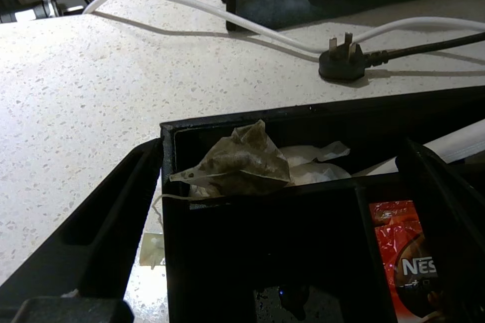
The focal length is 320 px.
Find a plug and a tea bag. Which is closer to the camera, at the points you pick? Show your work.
Plug: pixel (342, 60), depth ≈ 26.4 cm
Tea bag: pixel (242, 167), depth ≈ 12.2 cm
Compare the depths: 12.2 < 26.4
Closer to the camera: tea bag
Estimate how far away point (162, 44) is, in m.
0.31
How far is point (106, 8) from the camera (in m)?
0.34
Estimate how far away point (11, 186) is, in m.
0.23
